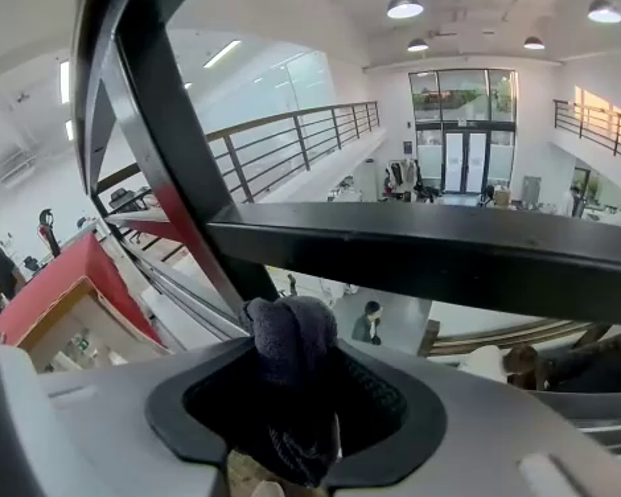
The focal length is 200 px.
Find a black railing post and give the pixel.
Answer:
(163, 138)

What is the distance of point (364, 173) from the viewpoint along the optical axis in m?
7.001

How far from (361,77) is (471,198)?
17.396 feet

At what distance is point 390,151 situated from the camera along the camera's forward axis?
20.713 feet

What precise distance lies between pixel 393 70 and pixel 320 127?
4128mm

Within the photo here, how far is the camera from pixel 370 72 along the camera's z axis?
4923 millimetres

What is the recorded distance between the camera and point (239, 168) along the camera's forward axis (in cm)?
179.3

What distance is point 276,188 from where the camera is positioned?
245.5 centimetres

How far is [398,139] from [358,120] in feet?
7.334

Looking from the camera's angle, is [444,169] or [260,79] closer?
[260,79]

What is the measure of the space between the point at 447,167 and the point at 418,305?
517.8 centimetres

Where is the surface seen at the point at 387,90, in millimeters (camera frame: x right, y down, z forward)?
(2501, -4991, 5165)

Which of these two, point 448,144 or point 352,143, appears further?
point 448,144

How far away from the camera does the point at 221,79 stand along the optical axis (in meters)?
4.237

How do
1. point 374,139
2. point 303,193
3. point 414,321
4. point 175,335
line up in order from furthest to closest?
point 374,139 → point 414,321 → point 303,193 → point 175,335

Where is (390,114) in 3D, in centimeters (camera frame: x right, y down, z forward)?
(265.1, -437.0, 560.1)

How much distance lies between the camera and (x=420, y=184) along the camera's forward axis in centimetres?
645.1

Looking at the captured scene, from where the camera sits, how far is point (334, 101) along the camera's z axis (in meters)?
3.655

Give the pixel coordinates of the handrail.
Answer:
[474,265]

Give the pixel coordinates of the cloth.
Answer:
[291, 358]
